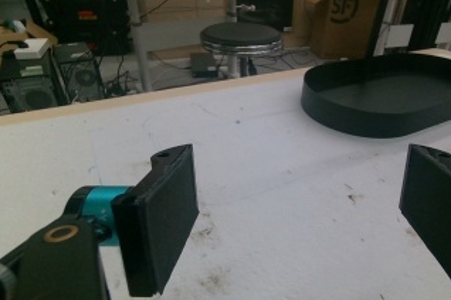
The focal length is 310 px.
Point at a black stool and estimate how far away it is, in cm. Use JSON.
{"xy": [240, 40], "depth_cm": 106.7}
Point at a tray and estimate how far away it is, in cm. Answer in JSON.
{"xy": [382, 96], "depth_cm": 42.6}
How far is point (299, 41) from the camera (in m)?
2.882
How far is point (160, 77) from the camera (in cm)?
210.5
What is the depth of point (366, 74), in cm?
47.3
